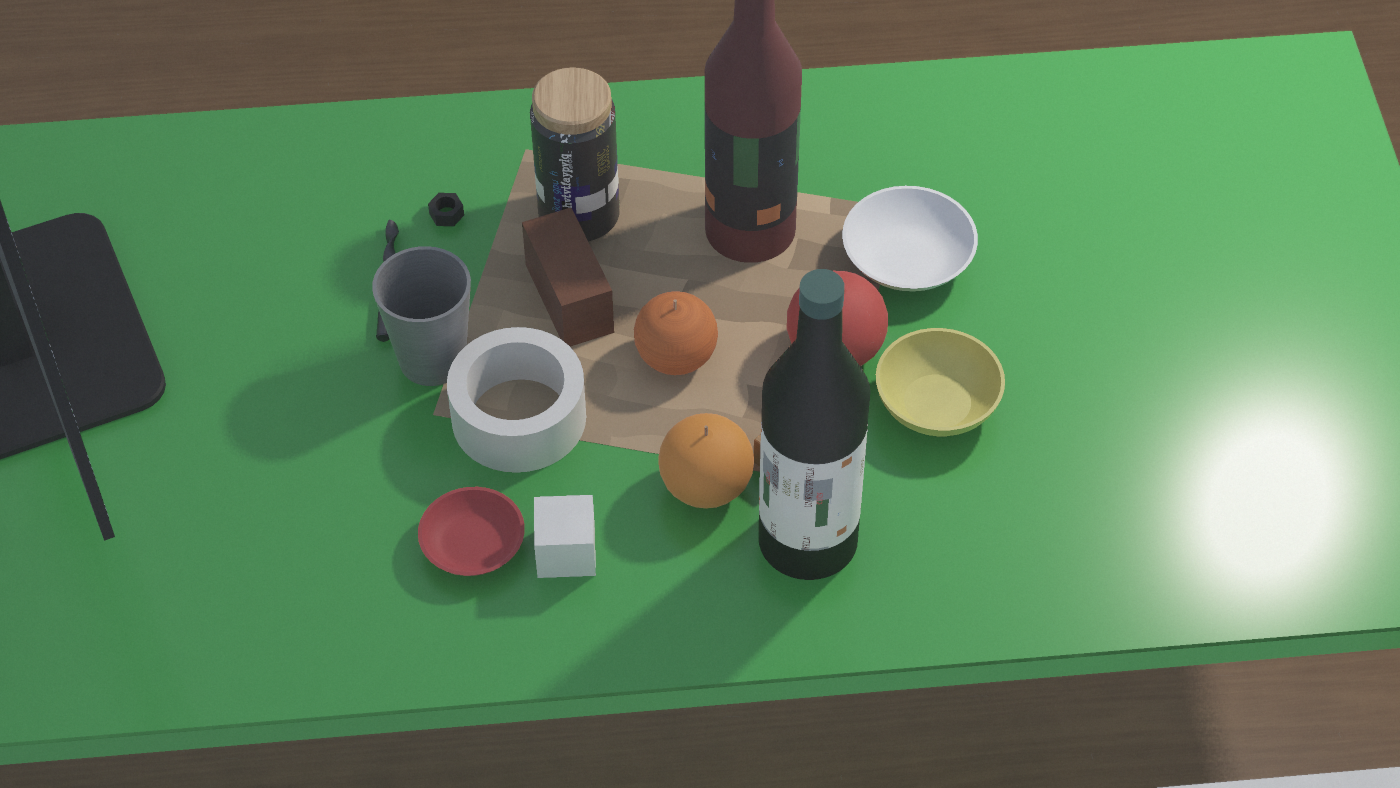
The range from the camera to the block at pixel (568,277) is 1.98 m.
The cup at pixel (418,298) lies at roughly 1.98 m from the camera.
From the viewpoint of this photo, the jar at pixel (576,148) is 1.98 m away.
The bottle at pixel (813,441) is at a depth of 1.73 m.
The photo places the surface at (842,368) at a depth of 1.71 m.
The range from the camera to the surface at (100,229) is 2.08 m.
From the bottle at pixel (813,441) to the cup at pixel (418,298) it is 0.41 m.
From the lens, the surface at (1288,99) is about 2.17 m away.
